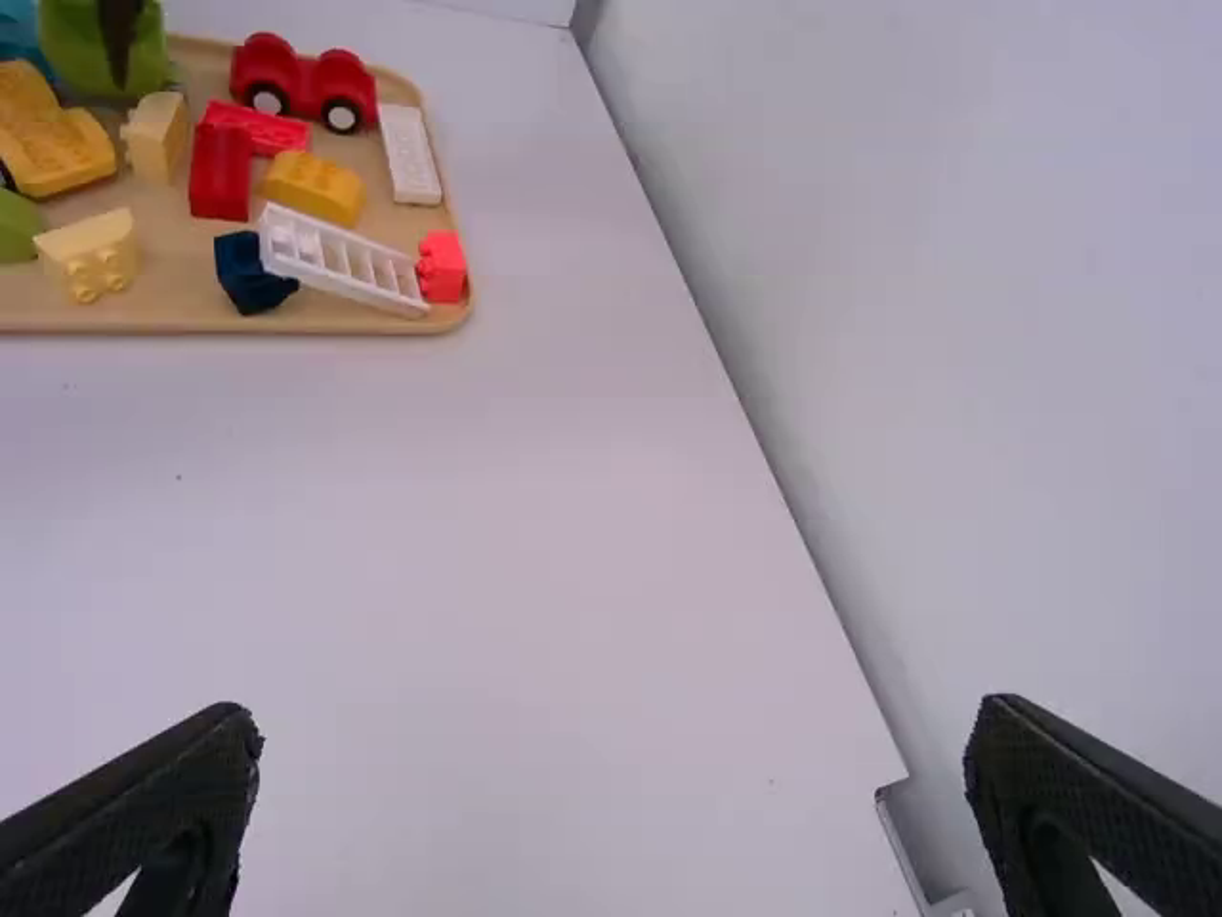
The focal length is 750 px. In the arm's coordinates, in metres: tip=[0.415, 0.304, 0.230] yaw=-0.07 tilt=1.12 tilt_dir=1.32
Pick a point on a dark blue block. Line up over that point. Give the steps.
Dark blue block: pixel (256, 291)
Where the gripper would land: below the picture
Offset right in the picture ≈ -0.125 m
Offset up in the picture ≈ 0.295 m
Picture right, in the arm's axes = (cos(yaw), sin(yaw)) = (cos(-0.07), sin(-0.07)) = (0.998, -0.070)
Picture up, in the arm's axes = (-sin(yaw), cos(yaw)) = (0.070, 0.998)
Move = offset right · picture right + offset up · picture up = -0.125 · (0.998, -0.070) + 0.295 · (0.070, 0.998) = (-0.104, 0.303) m
New position = tip + move = (0.415, 0.304) + (-0.104, 0.303) = (0.311, 0.607) m
Distance to move = √((-0.104)² + 0.303²) = 0.320 m
Lined up before the move (within 0.02 m)? 0.320 ≥ 0.02, so no
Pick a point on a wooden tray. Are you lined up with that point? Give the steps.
Wooden tray: pixel (176, 297)
Where the gripper would land: below the picture
Offset right in the picture ≈ -0.168 m
Offset up in the picture ≈ 0.297 m
Picture right, in the arm's axes = (cos(yaw), sin(yaw)) = (cos(-0.07), sin(-0.07)) = (0.998, -0.070)
Picture up, in the arm's axes = (-sin(yaw), cos(yaw)) = (0.070, 0.998)
Move = offset right · picture right + offset up · picture up = -0.168 · (0.998, -0.070) + 0.297 · (0.070, 0.998) = (-0.147, 0.308) m
New position = tip + move = (0.415, 0.304) + (-0.147, 0.308) = (0.268, 0.612) m
Distance to move = √((-0.147)² + 0.308²) = 0.341 m
Lined up (within 0.02 m)? 0.341 ≥ 0.02, so no
